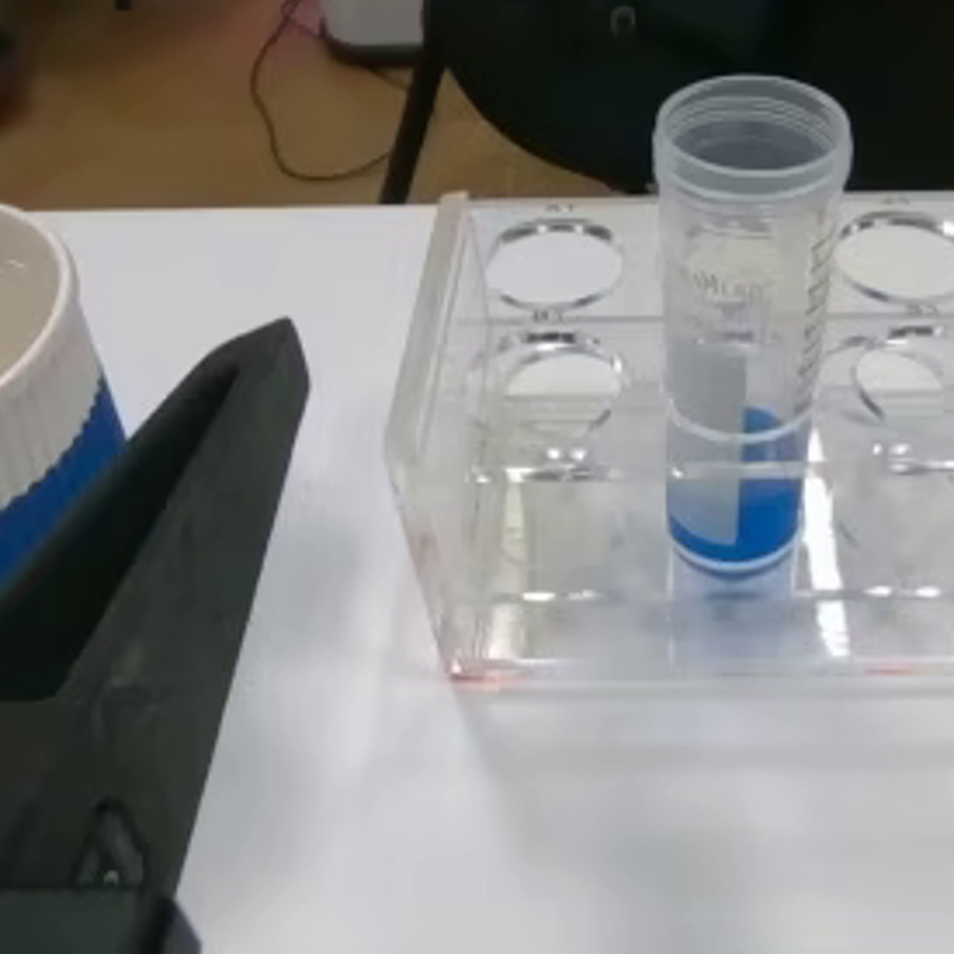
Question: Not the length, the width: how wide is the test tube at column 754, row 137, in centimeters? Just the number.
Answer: 2.6

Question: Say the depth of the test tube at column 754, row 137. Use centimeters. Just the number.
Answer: 17.4

